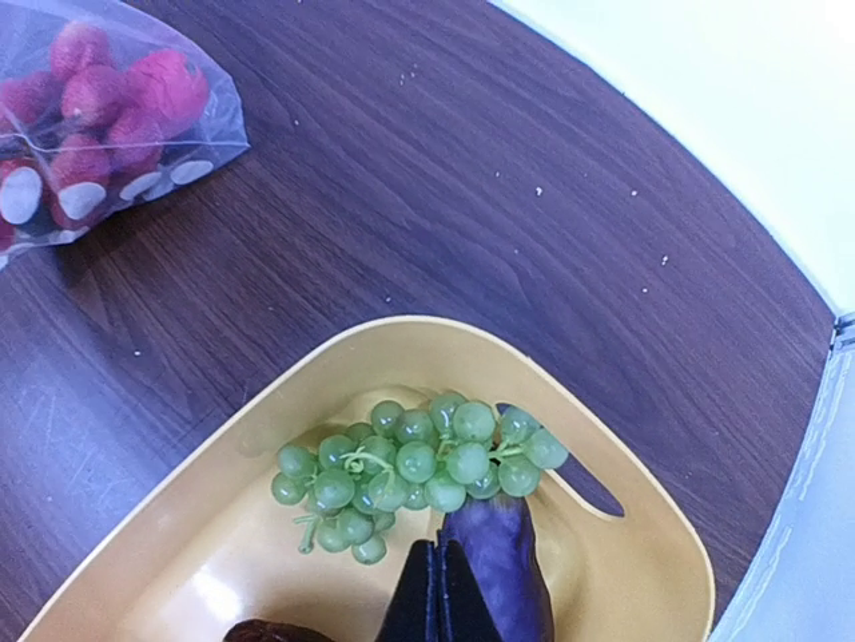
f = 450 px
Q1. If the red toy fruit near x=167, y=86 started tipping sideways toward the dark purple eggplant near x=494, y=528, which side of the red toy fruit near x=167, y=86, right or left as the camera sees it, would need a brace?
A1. Right.

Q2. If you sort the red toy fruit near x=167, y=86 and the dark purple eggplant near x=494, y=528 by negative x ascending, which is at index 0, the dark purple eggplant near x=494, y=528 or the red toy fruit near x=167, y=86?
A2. The dark purple eggplant.

